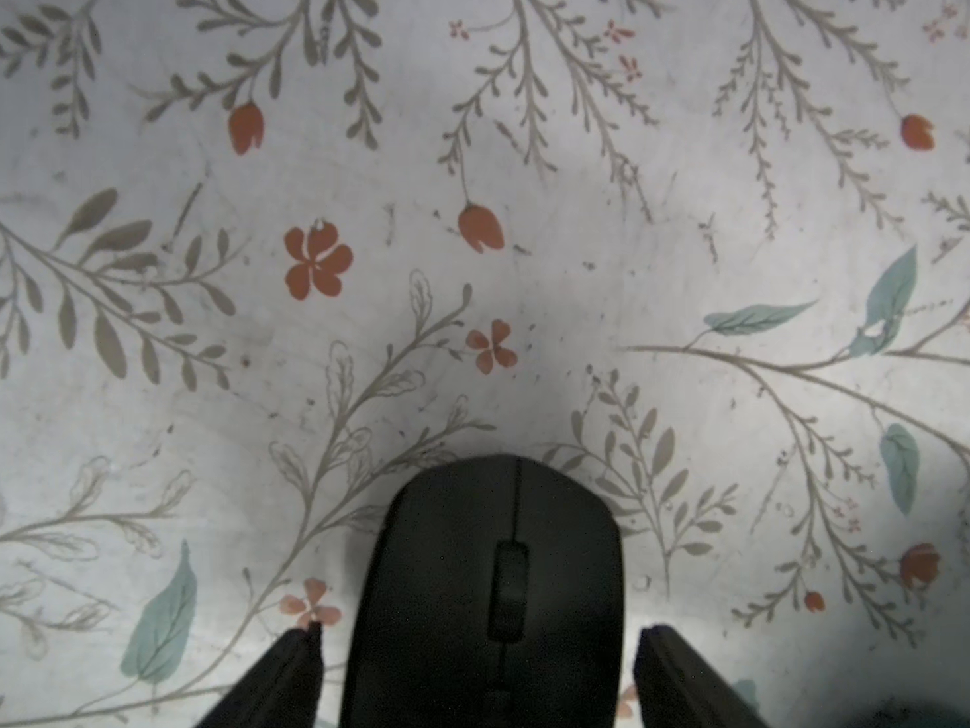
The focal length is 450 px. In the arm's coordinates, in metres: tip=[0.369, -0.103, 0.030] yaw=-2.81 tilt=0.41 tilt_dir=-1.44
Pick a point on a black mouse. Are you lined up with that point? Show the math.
Black mouse: pixel (485, 620)
Spot straight below the gripper: (473, 648)
Offset right in the picture ~ 0.001 m
Offset up in the picture ~ 0.010 m
Picture right, in the arm's axes = (cos(yaw), sin(yaw)) = (cos(-2.81), sin(-2.81)) = (-0.946, -0.326)
Picture up, in the arm's axes = (-sin(yaw), cos(yaw)) = (0.326, -0.946)
Move = offset right * picture right + offset up * picture up = 0.001 * (-0.946, -0.326) + 0.010 * (0.326, -0.946) = (0.002, -0.010) m
Goal = tip + move = (0.369, -0.103) + (0.002, -0.010) = (0.371, -0.113) m
Distance to move = sqrt(0.002**2 + (-0.010)**2) = 0.010 m
Lined up (within 0.02 m)? 0.010 < 0.02, so yes
